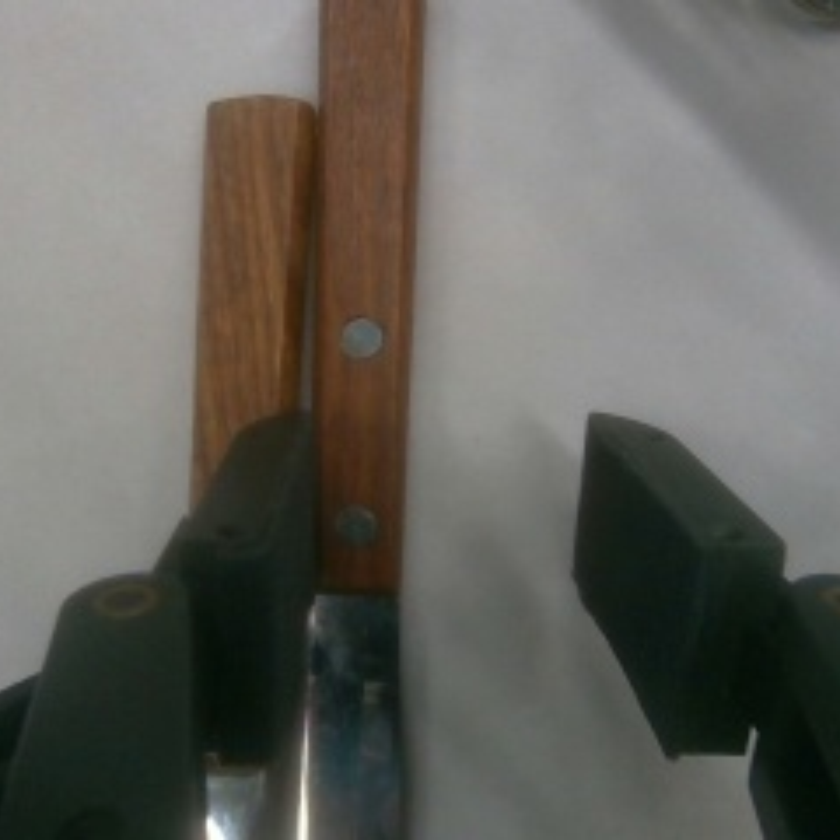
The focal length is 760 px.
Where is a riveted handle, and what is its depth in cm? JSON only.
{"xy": [369, 264], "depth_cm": 11.0}
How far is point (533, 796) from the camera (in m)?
0.112
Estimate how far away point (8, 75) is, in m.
0.127
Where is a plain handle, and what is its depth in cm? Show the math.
Location: (253, 246)
Opposite edges: (201, 297), (302, 302)
Span in pixels = √((302 - 201)² + (302 - 297)²) = 101 px
Physical span ≈ 1.5 cm
Distance = focal length · physical span / span in pixels = 760 · 1.5 / 101 = 11.3 cm
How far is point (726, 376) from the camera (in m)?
0.116
